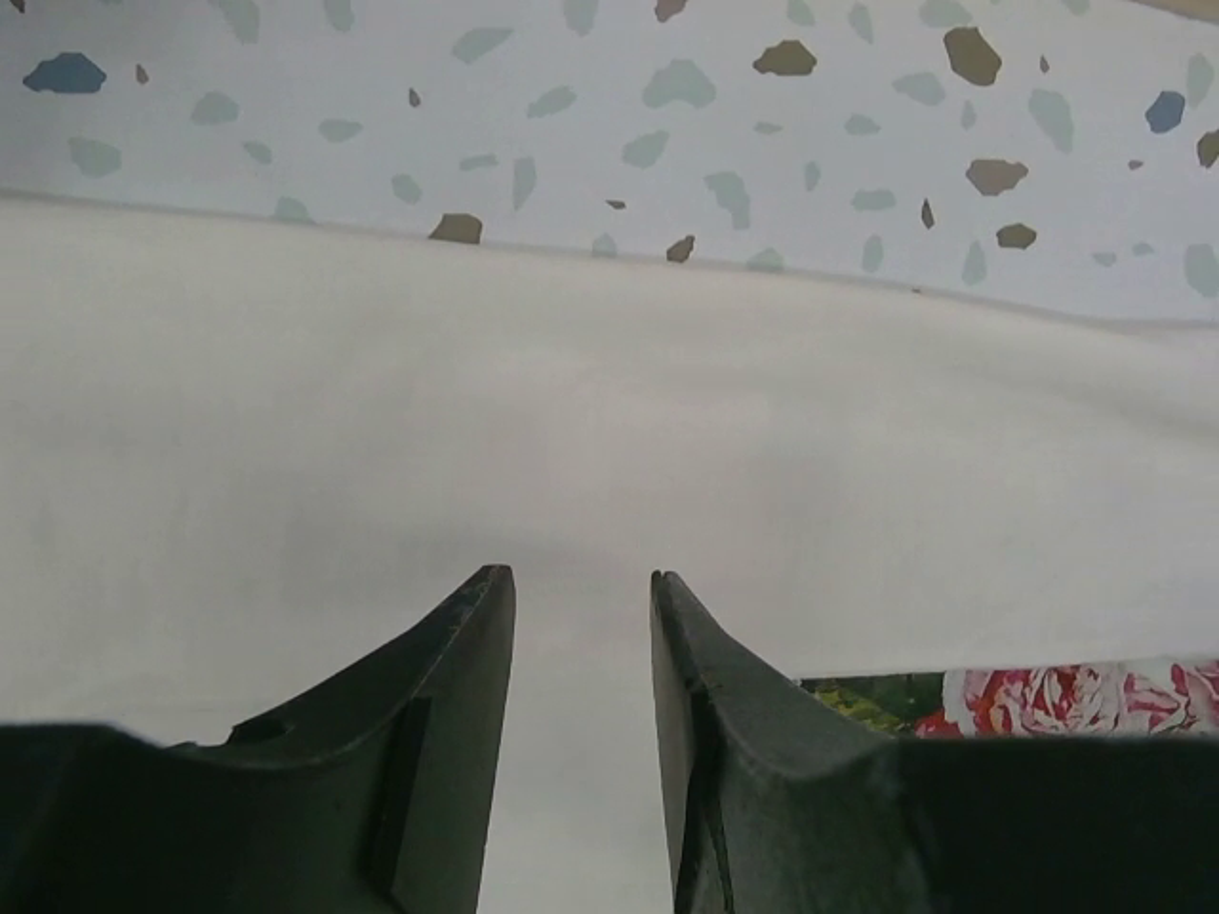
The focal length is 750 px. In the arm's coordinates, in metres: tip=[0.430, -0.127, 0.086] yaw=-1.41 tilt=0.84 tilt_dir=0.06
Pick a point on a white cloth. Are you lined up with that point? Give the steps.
White cloth: at (277, 429)
Spot straight below the gripper: (562, 543)
Gap right in the image ≈ -0.081 m
Gap up in the image ≈ 0.033 m
Image right, in the arm's axes = (cos(yaw), sin(yaw)) = (cos(-1.41), sin(-1.41)) = (0.160, -0.987)
Image up, in the arm's axes = (-sin(yaw), cos(yaw)) = (0.987, 0.160)
Move = gap right * image right + gap up * image up = -0.081 * (0.160, -0.987) + 0.033 * (0.987, 0.160) = (0.020, 0.085) m
New position = tip + move = (0.430, -0.127) + (0.020, 0.085) = (0.450, -0.042) m
Length of the move = sqrt(0.020^2 + 0.085^2) = 0.087 m
Lined up (within 0.02 m)? 0.087 >= 0.02, so no
